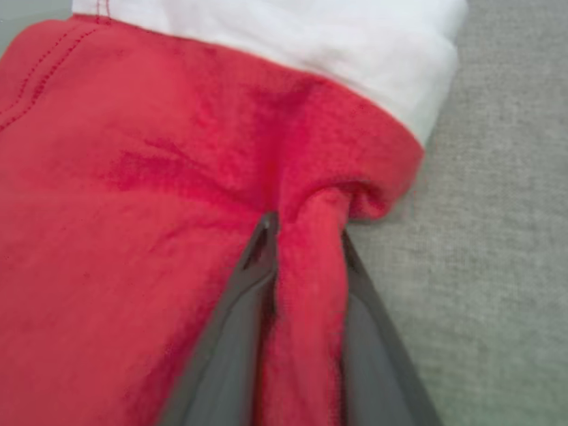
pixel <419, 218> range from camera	92 millimeters
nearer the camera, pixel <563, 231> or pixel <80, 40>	pixel <563, 231>
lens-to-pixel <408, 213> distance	93 millimeters
